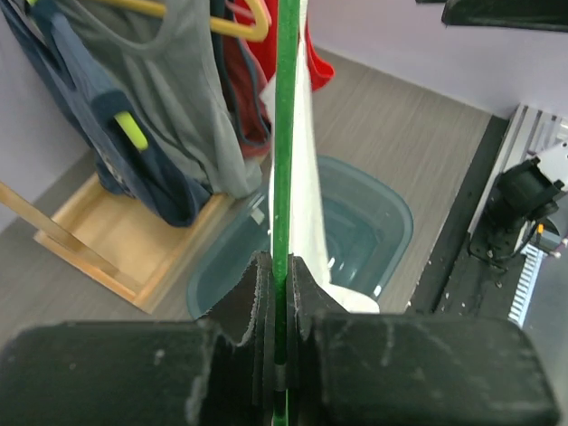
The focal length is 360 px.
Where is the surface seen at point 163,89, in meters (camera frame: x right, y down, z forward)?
(-0.161, -0.164, 0.474)

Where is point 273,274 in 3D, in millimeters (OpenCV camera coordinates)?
(-3, 20, 116)

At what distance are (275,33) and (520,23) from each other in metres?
0.365

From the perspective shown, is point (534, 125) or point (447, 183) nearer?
point (447, 183)

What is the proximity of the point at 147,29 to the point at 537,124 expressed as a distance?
0.784 meters

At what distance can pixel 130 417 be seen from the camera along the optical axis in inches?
1.13

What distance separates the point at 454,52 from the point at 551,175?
1.249 ft

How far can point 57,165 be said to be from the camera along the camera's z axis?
707mm

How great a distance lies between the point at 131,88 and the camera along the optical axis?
50.8cm

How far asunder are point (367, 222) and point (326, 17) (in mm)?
524

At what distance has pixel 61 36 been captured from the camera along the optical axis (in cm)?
24.4

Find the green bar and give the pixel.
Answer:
(283, 178)

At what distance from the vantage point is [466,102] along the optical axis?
2.637ft

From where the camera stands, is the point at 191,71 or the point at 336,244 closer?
the point at 191,71

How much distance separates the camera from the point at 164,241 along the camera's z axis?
0.641 m

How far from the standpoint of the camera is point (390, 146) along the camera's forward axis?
0.741 m

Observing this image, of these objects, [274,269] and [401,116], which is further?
[401,116]

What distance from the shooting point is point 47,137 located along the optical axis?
661 millimetres
